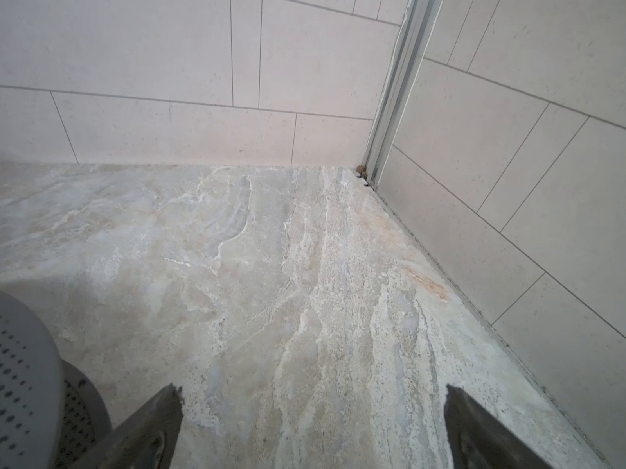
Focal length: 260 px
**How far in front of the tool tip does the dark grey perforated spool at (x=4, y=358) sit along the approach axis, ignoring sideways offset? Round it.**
1 inch

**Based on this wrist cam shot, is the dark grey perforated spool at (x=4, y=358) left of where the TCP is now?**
yes

